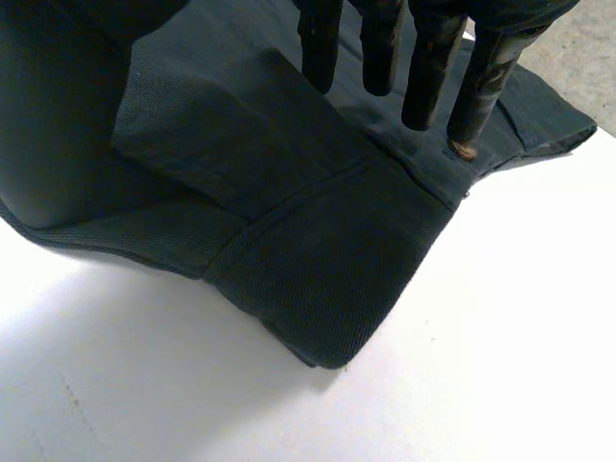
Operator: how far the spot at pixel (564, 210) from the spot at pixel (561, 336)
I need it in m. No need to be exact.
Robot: That's roughly 0.12 meters.
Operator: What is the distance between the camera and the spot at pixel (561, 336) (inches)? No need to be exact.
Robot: The depth is 6 inches.
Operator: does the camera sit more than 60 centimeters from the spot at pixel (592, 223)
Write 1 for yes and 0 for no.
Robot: 0
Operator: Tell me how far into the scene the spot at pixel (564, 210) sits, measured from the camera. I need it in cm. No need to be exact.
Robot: Close to 24 centimeters.
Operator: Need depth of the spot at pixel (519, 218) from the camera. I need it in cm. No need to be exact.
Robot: About 20 centimeters from the camera.
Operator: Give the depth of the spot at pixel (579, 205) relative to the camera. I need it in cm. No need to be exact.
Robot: Maybe 26 centimeters.
